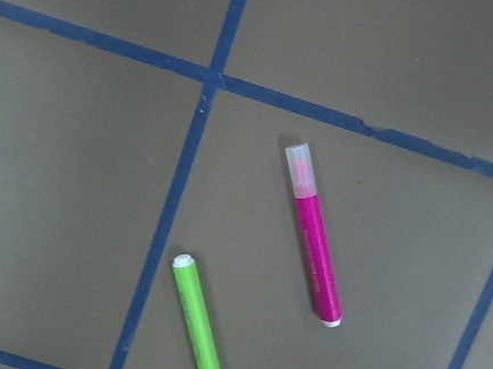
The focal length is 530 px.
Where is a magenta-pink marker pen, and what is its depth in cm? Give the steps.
Location: (323, 286)
Edge pixels: (294, 145), (332, 326)
Span in pixels = sqrt((332 - 294)^2 + (326 - 145)^2) = 185 px
Physical span: about 12.9 cm
Distance = focal length * physical span / span in pixels = 530 * 12.9 / 185 = 37.0 cm
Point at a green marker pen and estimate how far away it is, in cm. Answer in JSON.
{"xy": [185, 266], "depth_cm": 36.0}
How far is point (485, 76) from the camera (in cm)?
34.9
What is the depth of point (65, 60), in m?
0.349
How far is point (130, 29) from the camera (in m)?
0.345
